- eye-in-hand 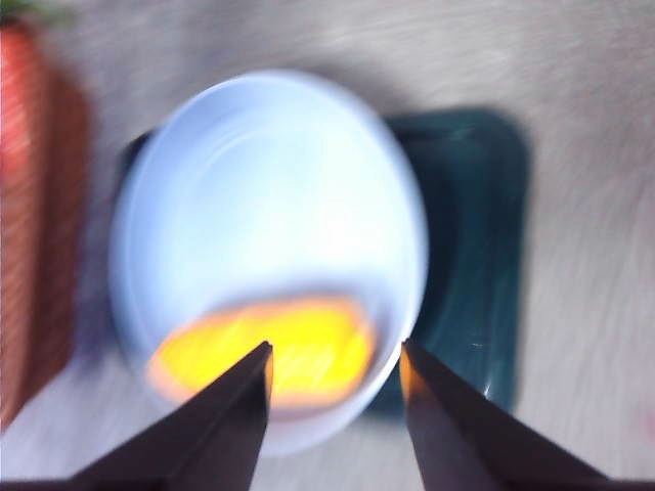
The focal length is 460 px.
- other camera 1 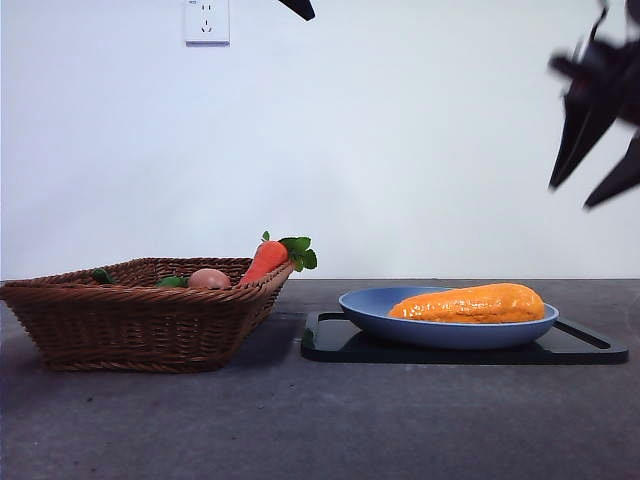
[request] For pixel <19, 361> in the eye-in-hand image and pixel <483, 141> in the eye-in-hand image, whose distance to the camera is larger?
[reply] pixel <19, 361> in the eye-in-hand image
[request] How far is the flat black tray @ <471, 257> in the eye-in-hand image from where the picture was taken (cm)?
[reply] 22.3 cm
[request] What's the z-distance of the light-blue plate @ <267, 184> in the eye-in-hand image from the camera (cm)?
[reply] 27.6 cm
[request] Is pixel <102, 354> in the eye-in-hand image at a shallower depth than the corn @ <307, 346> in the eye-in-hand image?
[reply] no
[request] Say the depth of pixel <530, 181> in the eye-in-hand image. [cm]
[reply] 21.3 cm
